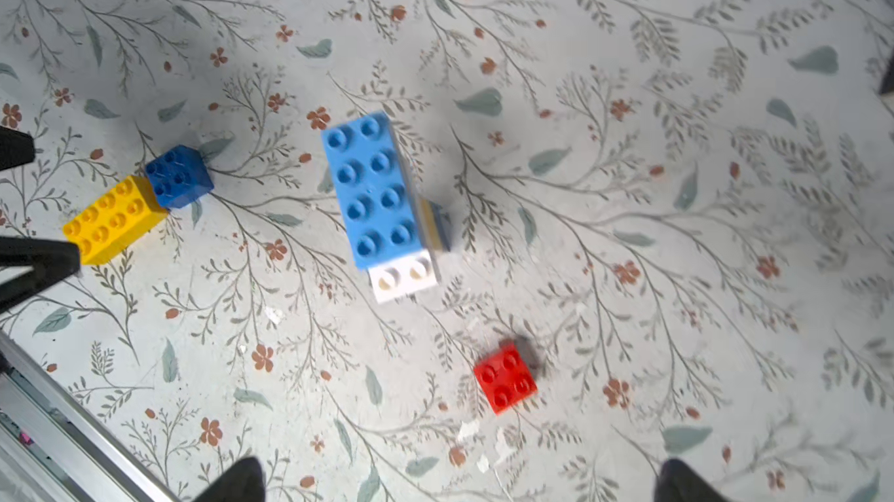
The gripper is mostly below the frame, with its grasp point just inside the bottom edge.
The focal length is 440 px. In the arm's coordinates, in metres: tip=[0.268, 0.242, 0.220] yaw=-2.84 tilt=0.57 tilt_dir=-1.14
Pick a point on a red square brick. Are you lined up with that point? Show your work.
Red square brick: pixel (504, 376)
Where the gripper would land: (492, 342)
Offset right in the picture ≈ 0.009 m
Offset up in the picture ≈ -0.018 m
Picture right, in the arm's axes = (cos(yaw), sin(yaw)) = (cos(-2.84), sin(-2.84)) = (-0.955, -0.297)
Picture up, in the arm's axes = (-sin(yaw), cos(yaw)) = (0.297, -0.955)
Move = offset right * picture right + offset up * picture up = 0.009 * (-0.955, -0.297) + (-0.018) * (0.297, -0.955) = (-0.014, 0.015) m
Goal = tip + move = (0.268, 0.242) + (-0.014, 0.015) = (0.254, 0.257) m
Distance to move = sqrt((-0.014)^2 + 0.015^2) = 0.021 m
Lined up (within 0.02 m)? 0.021 >= 0.02, so no
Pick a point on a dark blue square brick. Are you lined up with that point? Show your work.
Dark blue square brick: pixel (179, 175)
Where the gripper would land: (492, 342)
Offset right in the picture ≈ -0.222 m
Offset up in the picture ≈ 0.108 m
Picture right, in the arm's axes = (cos(yaw), sin(yaw)) = (cos(-2.84), sin(-2.84)) = (-0.955, -0.297)
Picture up, in the arm's axes = (-sin(yaw), cos(yaw)) = (0.297, -0.955)
Move = offset right * picture right + offset up * picture up = -0.222 * (-0.955, -0.297) + 0.108 * (0.297, -0.955) = (0.244, -0.037) m
Goal = tip + move = (0.268, 0.242) + (0.244, -0.037) = (0.512, 0.205) m
Distance to move = sqrt(0.244^2 + (-0.037)^2) = 0.247 m
Lined up (within 0.02 m)? 0.247 >= 0.02, so no
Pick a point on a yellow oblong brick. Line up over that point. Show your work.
Yellow oblong brick: pixel (113, 218)
Where the gripper would land: (492, 342)
Offset right in the picture ≈ -0.270 m
Offset up in the picture ≈ 0.080 m
Picture right, in the arm's axes = (cos(yaw), sin(yaw)) = (cos(-2.84), sin(-2.84)) = (-0.955, -0.297)
Picture up, in the arm's axes = (-sin(yaw), cos(yaw)) = (0.297, -0.955)
Move = offset right * picture right + offset up * picture up = -0.270 * (-0.955, -0.297) + 0.080 * (0.297, -0.955) = (0.282, 0.004) m
Goal = tip + move = (0.268, 0.242) + (0.282, 0.004) = (0.550, 0.246) m
Distance to move = sqrt(0.282^2 + 0.004^2) = 0.282 m
Lined up before moving (within 0.02 m)? 0.282 >= 0.02, so no
